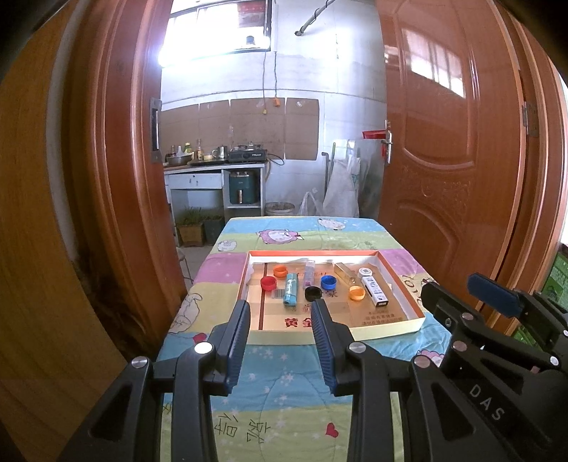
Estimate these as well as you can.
Which is nearer to the camera, would you say: the shallow cardboard tray at pixel x=409, y=326 or the red cap at pixel x=268, y=283?
a. the red cap b. the shallow cardboard tray
b.
Which object has the greater depth, the gold box at pixel x=344, y=273 or the kitchen counter at pixel x=213, y=167?
a. the kitchen counter b. the gold box
a.
Tell me the distance between the camera and the teal tube at pixel x=290, y=294.
a. 29.7 in b. 14.3 in
b.
